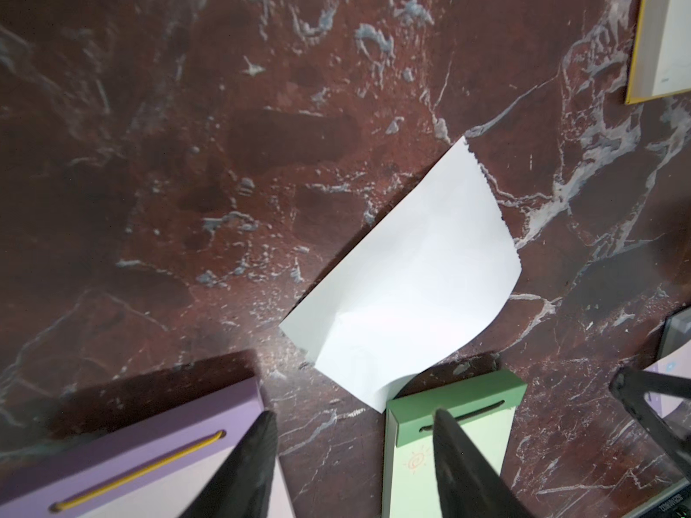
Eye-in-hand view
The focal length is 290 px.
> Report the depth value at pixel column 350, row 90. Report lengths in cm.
11.8 cm
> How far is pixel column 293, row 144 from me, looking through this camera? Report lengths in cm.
11.8 cm
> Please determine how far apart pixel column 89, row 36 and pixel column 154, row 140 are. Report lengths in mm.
31 mm
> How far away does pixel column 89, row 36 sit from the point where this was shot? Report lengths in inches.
3.6 in
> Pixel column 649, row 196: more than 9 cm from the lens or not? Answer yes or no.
Yes
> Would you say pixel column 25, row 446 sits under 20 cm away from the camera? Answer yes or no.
Yes
